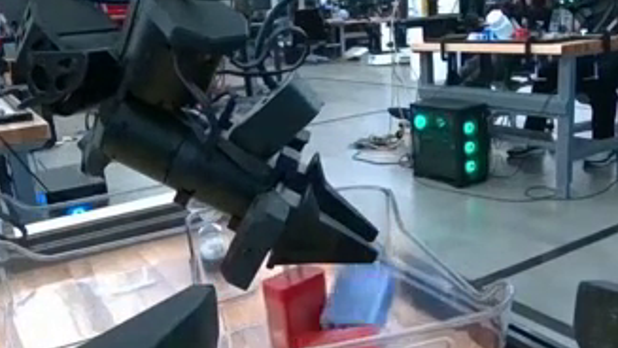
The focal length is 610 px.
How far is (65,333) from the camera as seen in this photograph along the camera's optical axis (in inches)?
21.35

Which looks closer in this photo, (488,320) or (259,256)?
(488,320)

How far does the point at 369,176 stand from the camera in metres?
3.808

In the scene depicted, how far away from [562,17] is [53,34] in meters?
3.395

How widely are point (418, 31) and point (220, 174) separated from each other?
3350 mm

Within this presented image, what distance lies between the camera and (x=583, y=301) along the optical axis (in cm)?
10.3

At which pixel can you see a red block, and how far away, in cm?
(295, 314), 46.4 cm

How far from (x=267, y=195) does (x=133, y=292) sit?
0.290 m

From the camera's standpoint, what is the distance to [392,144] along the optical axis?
434.9 cm

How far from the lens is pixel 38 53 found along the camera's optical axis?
1.406 ft

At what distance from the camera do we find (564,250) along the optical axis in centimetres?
261.7

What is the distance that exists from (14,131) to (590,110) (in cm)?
308.2

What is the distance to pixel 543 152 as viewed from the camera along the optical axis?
12.777 feet

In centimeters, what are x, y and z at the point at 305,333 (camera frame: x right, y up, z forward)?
(-0.3, -12.3, 46.8)

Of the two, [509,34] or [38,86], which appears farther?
[509,34]

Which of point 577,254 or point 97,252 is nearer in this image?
point 97,252

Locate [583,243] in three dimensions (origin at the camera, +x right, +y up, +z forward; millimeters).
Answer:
(1225, -308, 2662)

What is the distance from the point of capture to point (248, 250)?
370 mm
